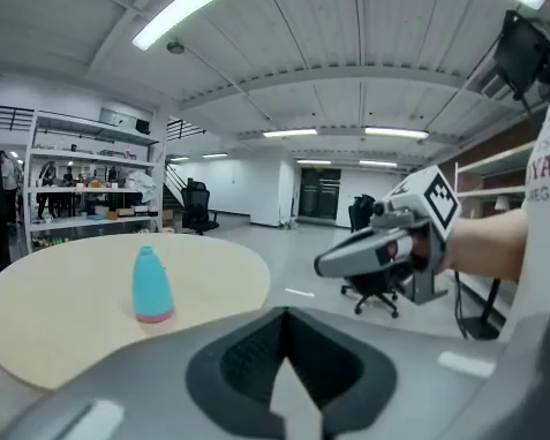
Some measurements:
Prompt: At which pixel can you see the bottle, and how far away, in feet?
Response: column 151, row 287, 0.9 feet

Prompt: From where the camera sits, does pixel column 334, row 115 lie nearer than pixel column 280, row 88?
Response: no

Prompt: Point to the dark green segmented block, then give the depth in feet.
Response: I don't see a dark green segmented block.

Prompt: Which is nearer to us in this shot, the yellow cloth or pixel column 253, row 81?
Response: This image doesn't seem to have a yellow cloth in it.

